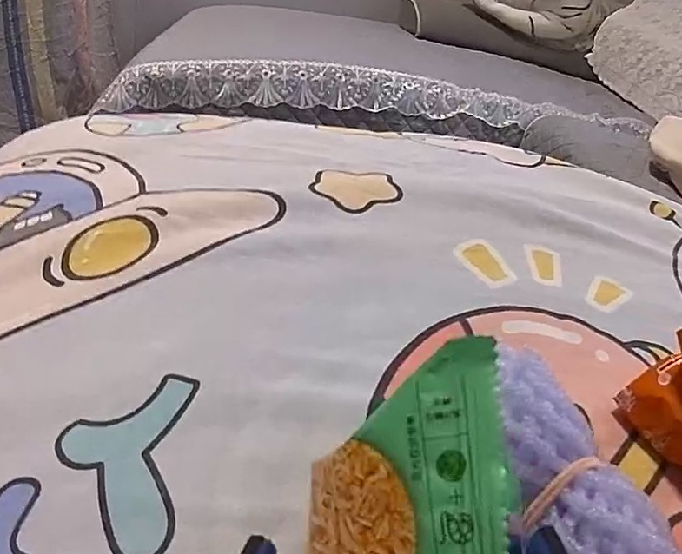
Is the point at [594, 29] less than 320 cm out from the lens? yes
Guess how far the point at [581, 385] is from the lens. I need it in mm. around 209 mm
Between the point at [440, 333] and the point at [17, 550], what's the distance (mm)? around 182 mm
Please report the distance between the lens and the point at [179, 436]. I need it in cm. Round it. around 17 cm
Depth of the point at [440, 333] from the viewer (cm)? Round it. around 22 cm
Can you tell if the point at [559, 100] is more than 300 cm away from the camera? no
